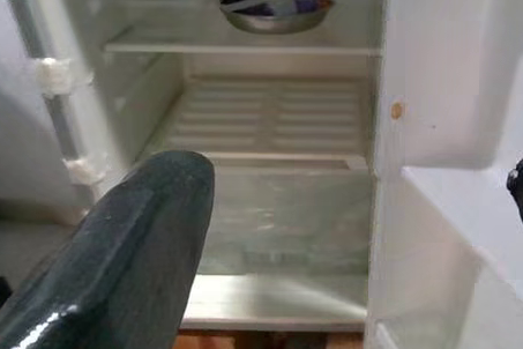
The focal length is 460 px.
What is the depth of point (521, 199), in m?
0.100
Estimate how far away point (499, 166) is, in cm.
37.5
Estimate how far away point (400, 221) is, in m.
0.420
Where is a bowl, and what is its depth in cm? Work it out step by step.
Location: (275, 8)
Edge pixels: (225, 17), (334, 3)
Size in pixels = sqrt((334 - 225)^2 + (17 - 3)^2) = 110 px
Real size ≈ 14.5 cm
Distance from the camera = focal length * real size / size in pixels = 460 * 14.5 / 110 = 60.6 cm
